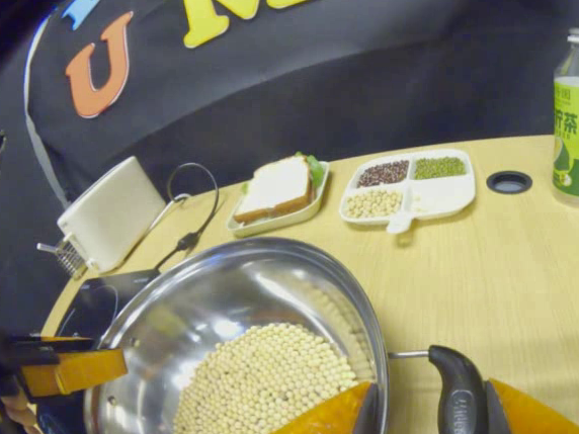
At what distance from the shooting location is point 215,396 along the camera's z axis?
238 millimetres

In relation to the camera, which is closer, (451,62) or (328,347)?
(328,347)

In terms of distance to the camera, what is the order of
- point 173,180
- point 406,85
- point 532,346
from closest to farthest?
point 532,346 → point 406,85 → point 173,180

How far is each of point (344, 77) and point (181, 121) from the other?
394mm

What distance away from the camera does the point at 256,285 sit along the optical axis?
277mm

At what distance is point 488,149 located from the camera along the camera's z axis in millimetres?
417

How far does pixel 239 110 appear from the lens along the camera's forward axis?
68.4 cm

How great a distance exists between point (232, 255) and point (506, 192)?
30.2 centimetres

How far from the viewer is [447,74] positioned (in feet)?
1.70

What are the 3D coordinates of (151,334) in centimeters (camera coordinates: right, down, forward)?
(-14.8, 11.6, 28.5)

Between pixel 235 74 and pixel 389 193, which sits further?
pixel 235 74

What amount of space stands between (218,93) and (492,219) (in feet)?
2.05

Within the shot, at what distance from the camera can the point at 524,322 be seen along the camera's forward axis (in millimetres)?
177

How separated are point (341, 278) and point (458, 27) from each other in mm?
574

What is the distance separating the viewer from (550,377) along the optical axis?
13.2 cm

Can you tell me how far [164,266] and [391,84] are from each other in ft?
1.77

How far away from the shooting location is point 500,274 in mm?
225

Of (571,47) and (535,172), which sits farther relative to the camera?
(535,172)

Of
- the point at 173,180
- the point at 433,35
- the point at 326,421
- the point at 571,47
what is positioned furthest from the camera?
the point at 173,180

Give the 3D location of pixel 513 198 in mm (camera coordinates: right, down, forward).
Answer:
(241, -30, 298)

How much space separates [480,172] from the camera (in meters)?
0.37

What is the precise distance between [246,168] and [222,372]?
57.8 cm

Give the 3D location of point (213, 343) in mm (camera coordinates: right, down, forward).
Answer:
(-82, 127, 288)
